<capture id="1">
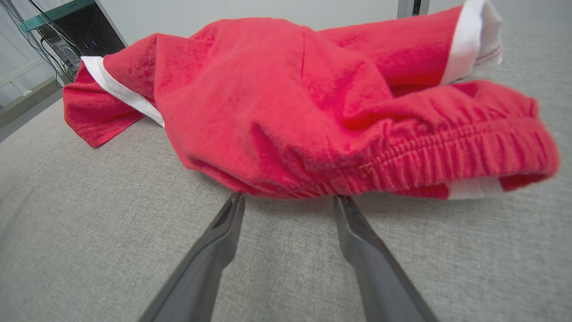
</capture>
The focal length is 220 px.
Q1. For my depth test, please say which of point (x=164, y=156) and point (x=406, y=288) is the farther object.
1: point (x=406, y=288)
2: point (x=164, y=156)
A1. 2

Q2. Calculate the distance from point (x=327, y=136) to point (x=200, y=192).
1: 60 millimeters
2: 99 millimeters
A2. 2

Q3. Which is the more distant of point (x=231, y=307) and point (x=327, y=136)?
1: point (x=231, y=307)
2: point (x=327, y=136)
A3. 1

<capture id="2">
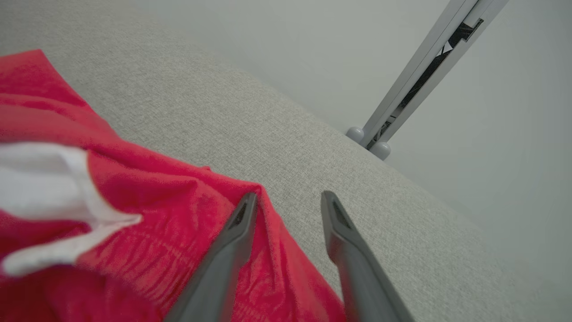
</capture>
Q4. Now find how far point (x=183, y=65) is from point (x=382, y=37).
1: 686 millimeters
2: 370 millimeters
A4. 2

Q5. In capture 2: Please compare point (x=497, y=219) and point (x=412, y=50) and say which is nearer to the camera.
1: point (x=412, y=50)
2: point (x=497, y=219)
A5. 1

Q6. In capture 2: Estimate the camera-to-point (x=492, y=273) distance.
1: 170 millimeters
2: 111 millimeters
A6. 1

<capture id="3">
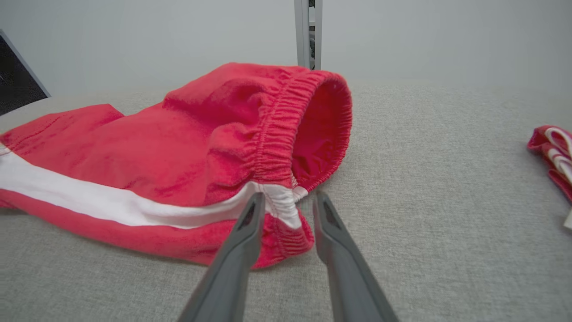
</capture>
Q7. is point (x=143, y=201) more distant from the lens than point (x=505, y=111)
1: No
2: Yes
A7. 1

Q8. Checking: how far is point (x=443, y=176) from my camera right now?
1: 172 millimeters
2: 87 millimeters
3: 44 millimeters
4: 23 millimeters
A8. 1

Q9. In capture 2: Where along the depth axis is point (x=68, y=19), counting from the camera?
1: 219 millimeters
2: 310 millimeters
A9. 1

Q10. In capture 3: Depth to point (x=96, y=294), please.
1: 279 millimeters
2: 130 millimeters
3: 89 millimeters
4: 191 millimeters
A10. 2

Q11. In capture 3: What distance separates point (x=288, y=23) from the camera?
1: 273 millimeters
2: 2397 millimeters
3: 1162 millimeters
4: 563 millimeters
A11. 4

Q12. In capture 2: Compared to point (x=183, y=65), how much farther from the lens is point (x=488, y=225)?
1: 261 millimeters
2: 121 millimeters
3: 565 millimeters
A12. 1

